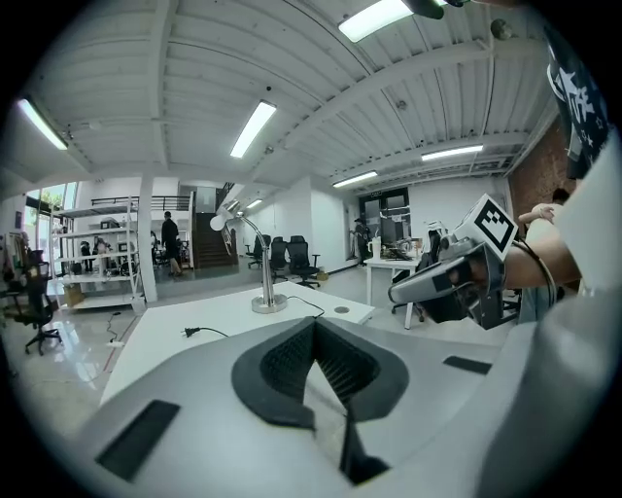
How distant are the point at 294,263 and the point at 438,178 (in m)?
4.486

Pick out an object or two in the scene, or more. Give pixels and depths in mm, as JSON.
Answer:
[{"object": "silver gooseneck desk lamp", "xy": [267, 282], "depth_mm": 583}]

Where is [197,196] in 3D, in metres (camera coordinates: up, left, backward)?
(1.863, 4.198, -4.407)

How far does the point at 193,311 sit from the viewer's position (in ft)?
1.611

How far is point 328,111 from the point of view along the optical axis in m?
1.585

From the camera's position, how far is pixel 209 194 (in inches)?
183.76

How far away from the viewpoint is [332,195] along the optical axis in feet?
14.117

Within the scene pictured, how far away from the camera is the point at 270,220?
4.971 metres

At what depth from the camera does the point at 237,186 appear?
4106 mm

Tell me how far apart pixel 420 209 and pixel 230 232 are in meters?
6.578

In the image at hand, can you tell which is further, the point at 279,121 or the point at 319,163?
the point at 319,163

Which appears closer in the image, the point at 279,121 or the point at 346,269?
the point at 279,121

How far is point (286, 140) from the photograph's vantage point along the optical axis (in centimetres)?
227.9

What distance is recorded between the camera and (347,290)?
299.7 cm

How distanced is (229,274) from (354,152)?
4.278 meters

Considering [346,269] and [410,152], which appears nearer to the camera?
[410,152]

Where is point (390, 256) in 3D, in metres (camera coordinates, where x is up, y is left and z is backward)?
(-0.110, -1.000, -1.761)

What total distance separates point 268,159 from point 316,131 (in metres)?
1.153
